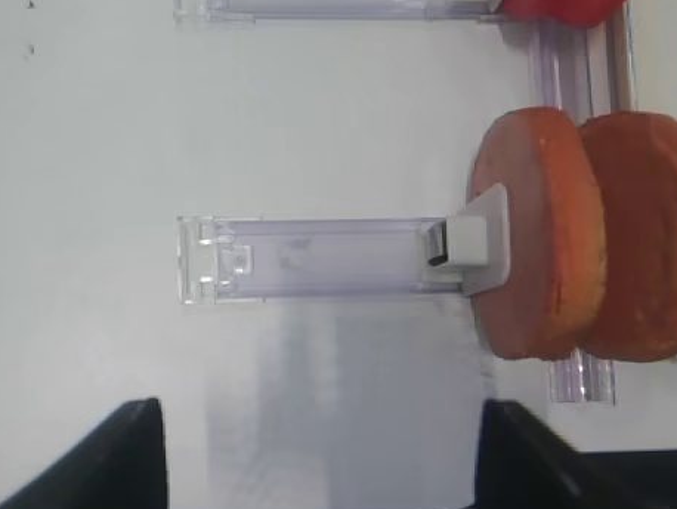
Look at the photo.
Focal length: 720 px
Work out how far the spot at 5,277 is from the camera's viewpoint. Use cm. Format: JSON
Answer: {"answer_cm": 30.5}
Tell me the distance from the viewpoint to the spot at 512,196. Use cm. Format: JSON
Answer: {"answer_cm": 26.4}
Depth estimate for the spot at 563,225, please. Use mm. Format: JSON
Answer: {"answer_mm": 231}
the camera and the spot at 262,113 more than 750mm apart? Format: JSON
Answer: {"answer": false}
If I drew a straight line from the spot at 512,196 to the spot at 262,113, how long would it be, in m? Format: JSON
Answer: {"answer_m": 0.122}
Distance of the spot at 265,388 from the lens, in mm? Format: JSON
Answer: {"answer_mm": 312}
